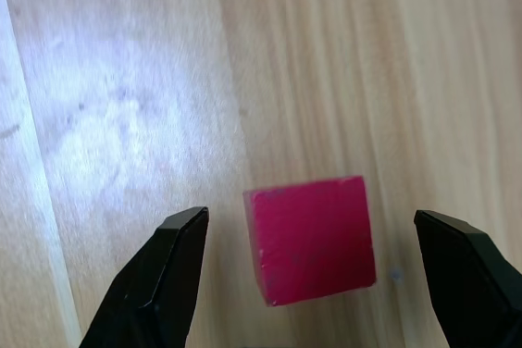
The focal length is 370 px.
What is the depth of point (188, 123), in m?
0.155
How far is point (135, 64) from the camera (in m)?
0.151
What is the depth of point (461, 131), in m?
0.177
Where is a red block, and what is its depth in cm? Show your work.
Pixel: (311, 240)
Edge pixels: (303, 183), (319, 297)
Size in pixels = √((319 − 303)² + (297 − 183)²) = 115 px
Actual size ≈ 3.8 cm
Depth = focal length × actual size ÷ size in pixels = 370 × 3.8 ÷ 115 = 12.2 cm
